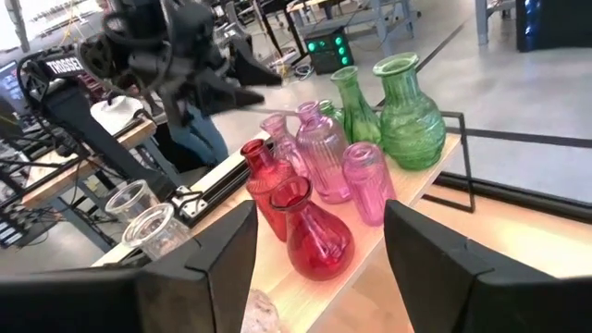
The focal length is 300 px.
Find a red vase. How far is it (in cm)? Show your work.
Location: (321, 245)
Edge pixels: (273, 190), (341, 272)
Size in the image = √((341 − 273)² + (272 − 190)²) = 107 px
Actual size ≈ 10.6 cm
Depth = focal length × actual size ÷ size in the image = 300 × 10.6 ÷ 107 = 29.7 cm
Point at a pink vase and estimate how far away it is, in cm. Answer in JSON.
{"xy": [366, 174], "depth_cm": 30.5}
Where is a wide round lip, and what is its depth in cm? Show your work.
Location: (401, 61)
Edge pixels: (373, 71), (418, 56)
Size in the image = √((418 − 373)² + (71 − 56)²) = 47 px
Actual size ≈ 4.9 cm
Depth = focal length × actual size ÷ size in the image = 300 × 4.9 ÷ 47 = 31.3 cm
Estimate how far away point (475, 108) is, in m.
2.06
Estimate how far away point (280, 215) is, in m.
0.34
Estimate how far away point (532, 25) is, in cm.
226.7
